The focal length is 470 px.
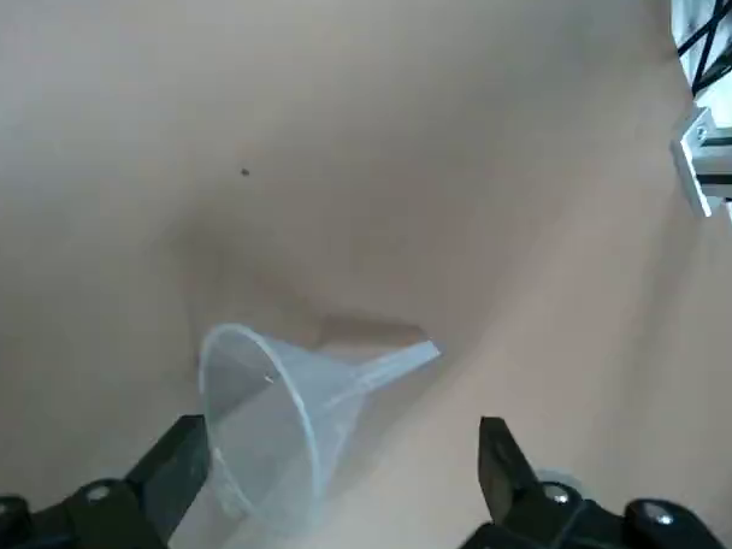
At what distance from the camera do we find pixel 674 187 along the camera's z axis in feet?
1.244

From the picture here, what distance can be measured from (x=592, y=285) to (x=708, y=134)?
16.2 centimetres

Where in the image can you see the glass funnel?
(290, 407)

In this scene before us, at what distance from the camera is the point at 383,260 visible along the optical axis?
26.1 cm

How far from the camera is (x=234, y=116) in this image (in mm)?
213

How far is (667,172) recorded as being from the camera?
1.220 ft

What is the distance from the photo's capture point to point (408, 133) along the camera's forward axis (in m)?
0.256

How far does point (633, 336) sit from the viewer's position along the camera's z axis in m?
0.386

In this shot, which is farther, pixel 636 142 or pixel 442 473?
pixel 636 142

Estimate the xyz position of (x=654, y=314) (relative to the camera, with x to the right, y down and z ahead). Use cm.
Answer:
(24.8, 3.5, 39.5)

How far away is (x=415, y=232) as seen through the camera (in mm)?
268

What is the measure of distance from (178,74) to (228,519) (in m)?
0.218

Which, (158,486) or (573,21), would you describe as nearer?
(158,486)

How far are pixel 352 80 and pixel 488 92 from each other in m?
0.090

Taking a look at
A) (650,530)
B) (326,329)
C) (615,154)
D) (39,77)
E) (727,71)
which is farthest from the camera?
(727,71)

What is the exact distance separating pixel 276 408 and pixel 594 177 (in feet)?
0.877

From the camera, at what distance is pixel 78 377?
20.0 cm

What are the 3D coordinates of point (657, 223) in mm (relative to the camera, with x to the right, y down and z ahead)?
(238, -42, 376)
